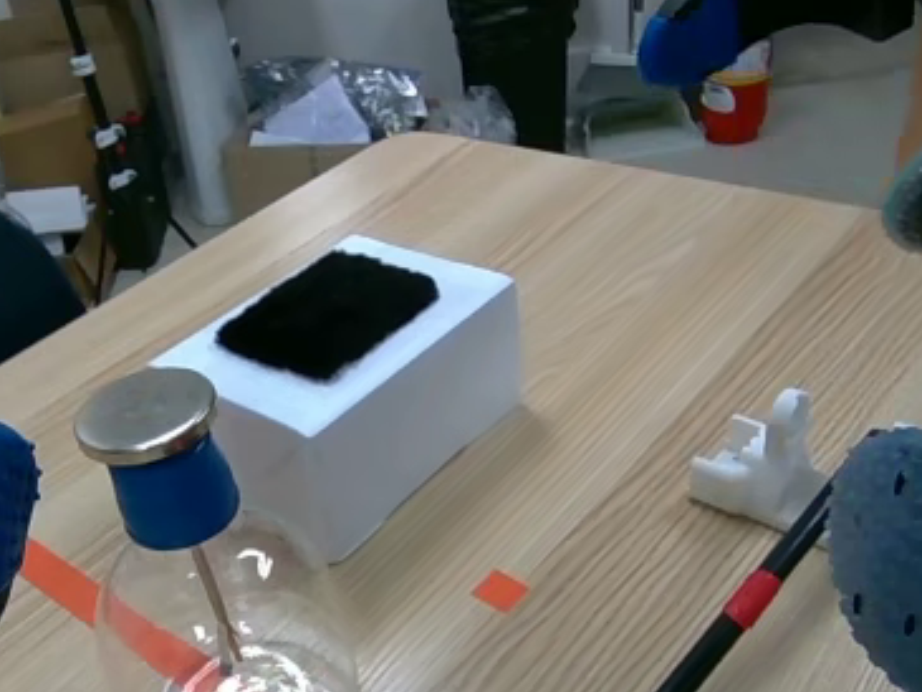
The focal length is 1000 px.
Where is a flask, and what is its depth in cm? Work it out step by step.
Location: (223, 642)
Opposite edges: (97, 613), (298, 546)
Span in pixels = sqrt((298 - 97)**2 + (613 - 546)**2) = 212 px
Actual span ~ 7.6 cm
Depth = focal length * actual span / span in pixels = 1000 * 7.6 / 212 = 35.8 cm
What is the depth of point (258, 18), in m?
2.63
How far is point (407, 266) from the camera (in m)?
0.53
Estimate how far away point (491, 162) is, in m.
0.82
